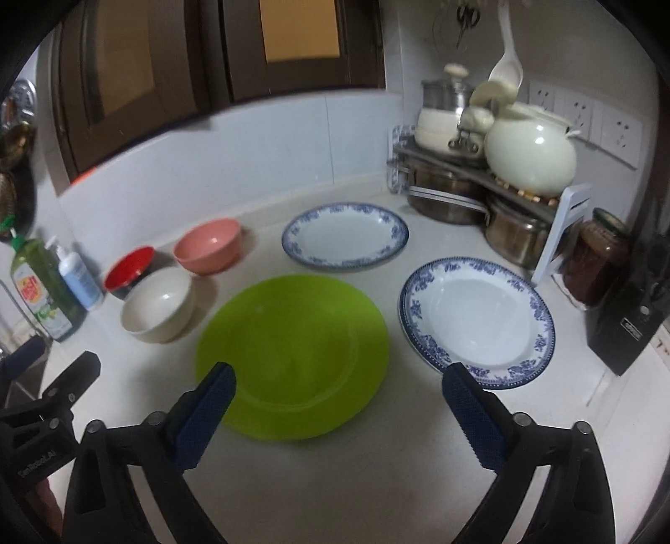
- straight-line distance the green plate at (293, 352) to the white counter at (335, 481): 14.5 centimeters
- more remote of the spot at pixel (246, 253) and the spot at pixel (434, 499): the spot at pixel (246, 253)
- nearest pick (the white counter at (335, 481), the green plate at (293, 352)): the white counter
- range to the spot at pixel (315, 482): 17.4 centimeters
- the spot at pixel (443, 274) camera range: 34.3 centimeters
- true distance the spot at pixel (240, 206) to the spot at pixel (443, 274): 38.6 centimeters
